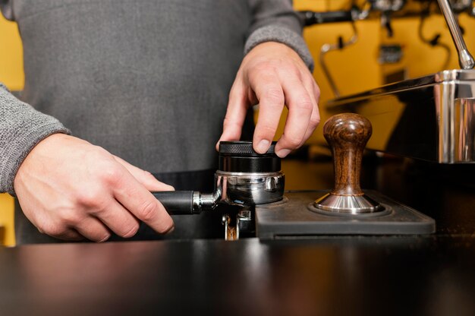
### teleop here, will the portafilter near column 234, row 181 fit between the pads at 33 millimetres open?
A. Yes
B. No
B. No

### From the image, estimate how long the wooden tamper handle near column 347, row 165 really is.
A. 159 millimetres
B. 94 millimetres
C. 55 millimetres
B. 94 millimetres

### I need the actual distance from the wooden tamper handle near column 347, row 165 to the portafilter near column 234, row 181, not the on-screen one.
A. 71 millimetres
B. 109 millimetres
B. 109 millimetres

